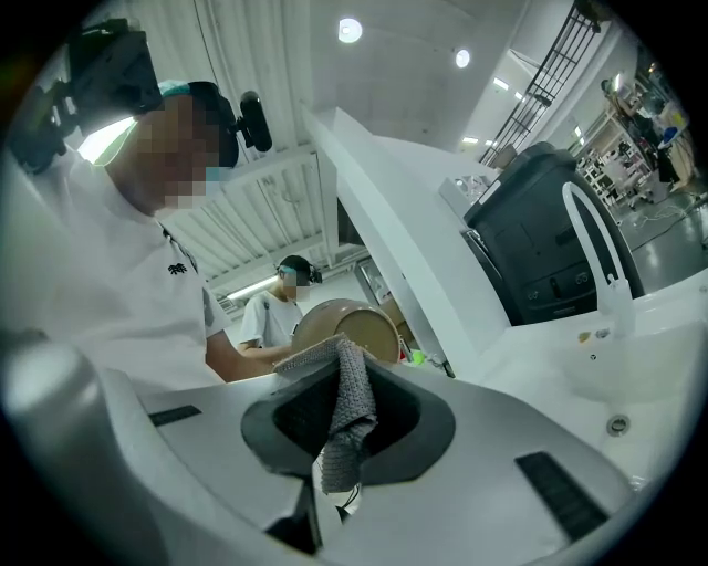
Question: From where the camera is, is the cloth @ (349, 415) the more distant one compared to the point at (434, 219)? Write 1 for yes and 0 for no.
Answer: 0

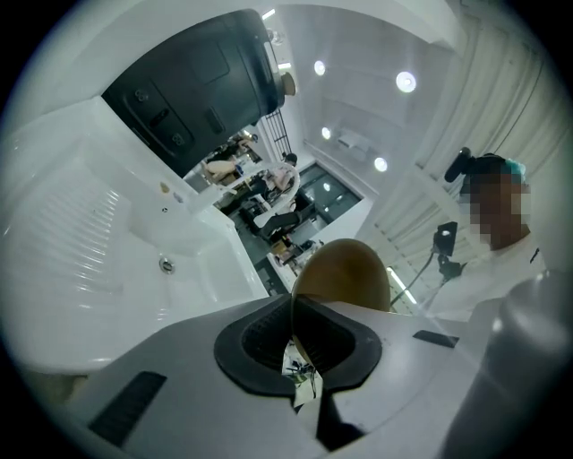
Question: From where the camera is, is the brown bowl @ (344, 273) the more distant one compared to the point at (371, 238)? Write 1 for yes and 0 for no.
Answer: 0

